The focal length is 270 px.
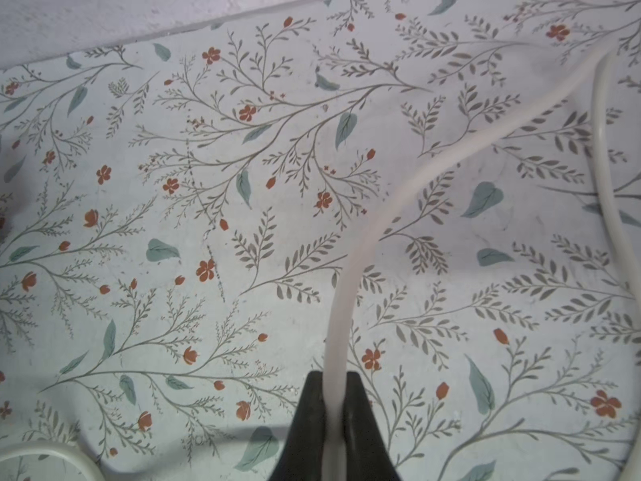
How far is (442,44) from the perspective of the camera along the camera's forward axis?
0.723 feet

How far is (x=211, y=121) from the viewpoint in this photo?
0.830ft

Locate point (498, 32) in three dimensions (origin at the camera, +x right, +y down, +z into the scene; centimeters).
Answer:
(14.8, -16.1, 21.2)

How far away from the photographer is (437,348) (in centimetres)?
17.9

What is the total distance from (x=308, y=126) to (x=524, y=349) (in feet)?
0.725

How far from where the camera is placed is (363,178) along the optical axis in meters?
0.212

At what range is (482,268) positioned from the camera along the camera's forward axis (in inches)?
7.17

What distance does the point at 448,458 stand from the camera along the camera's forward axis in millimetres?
166

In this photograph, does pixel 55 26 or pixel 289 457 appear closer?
pixel 289 457

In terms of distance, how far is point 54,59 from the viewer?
1.020 ft

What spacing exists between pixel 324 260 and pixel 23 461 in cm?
27.6

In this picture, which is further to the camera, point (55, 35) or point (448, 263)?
point (55, 35)

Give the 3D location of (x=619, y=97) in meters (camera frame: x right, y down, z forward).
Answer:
(0.220, -0.098, 0.184)

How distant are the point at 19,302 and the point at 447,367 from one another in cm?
36.3

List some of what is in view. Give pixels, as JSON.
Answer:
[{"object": "cord", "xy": [351, 266]}]

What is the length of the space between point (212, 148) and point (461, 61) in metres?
0.225

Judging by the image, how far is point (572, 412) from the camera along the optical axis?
0.515 feet
